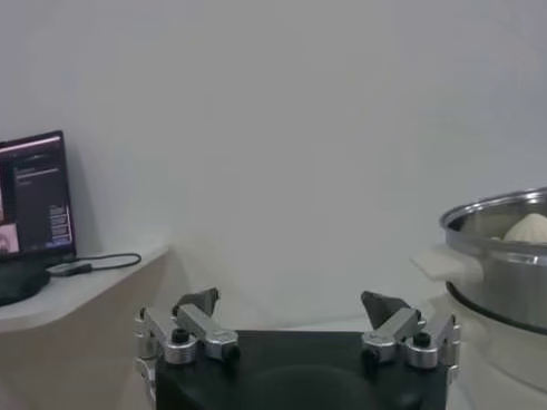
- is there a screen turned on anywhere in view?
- Yes, there's a lit screen on the left.
- Give me the range from the camera to the surface at (212, 265). (in millimetres) Roughly is fine.
- 737 millimeters
- Which is further into the scene, the bun at (541, 227) or the steamer at (543, 261)?
- the bun
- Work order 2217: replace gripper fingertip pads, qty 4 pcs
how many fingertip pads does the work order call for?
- 4 pcs
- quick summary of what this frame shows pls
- A black and silver gripper faces a plain pale wall, with a lit screen on a white shelf to the left and a metal pot with something pale in it to the right.
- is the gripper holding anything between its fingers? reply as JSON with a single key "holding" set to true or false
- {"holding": false}
